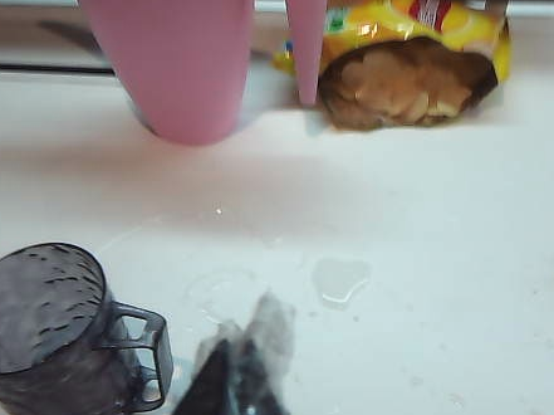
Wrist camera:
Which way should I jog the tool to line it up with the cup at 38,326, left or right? Left.
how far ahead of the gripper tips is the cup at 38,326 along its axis 0.164m.
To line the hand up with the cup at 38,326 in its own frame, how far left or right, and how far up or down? 0.144m left, 0.196m down.
